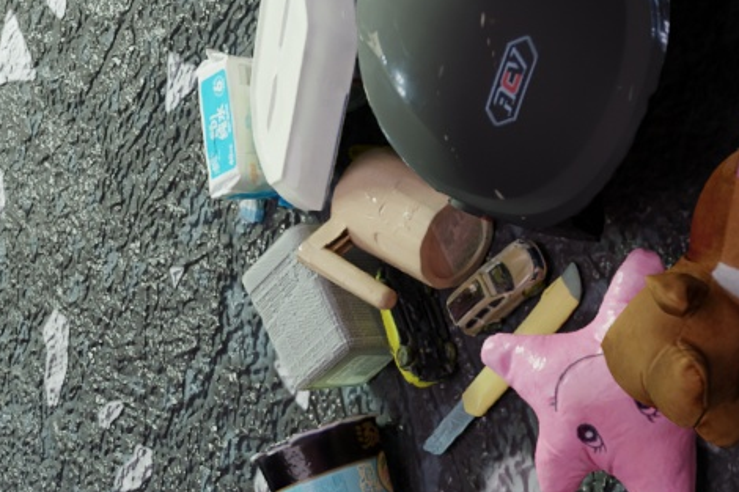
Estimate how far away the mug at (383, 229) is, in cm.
112.2
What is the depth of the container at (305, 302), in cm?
119.2
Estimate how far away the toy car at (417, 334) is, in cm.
115.1
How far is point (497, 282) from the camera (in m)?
1.077
